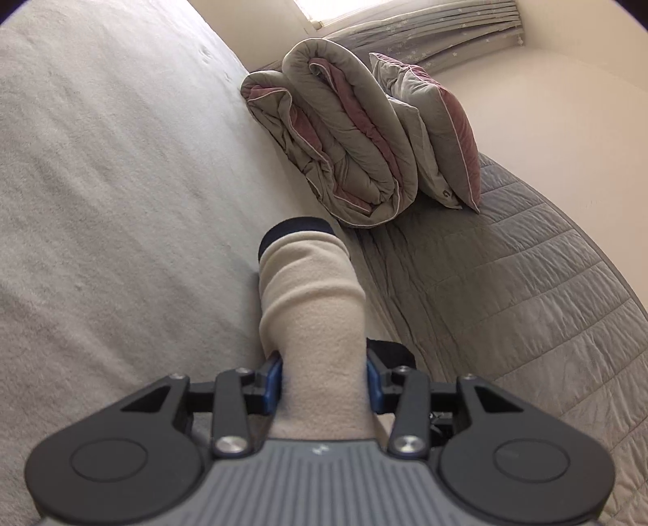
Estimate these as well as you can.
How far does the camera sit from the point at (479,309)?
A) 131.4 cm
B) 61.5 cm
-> B)
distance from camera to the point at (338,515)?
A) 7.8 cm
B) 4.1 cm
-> B)
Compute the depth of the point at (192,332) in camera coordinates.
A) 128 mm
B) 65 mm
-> A)
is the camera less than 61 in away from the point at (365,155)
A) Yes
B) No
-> A)
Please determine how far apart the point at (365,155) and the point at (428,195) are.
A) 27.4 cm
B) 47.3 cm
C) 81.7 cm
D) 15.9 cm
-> A)
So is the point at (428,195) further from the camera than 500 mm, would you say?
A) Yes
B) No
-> A)
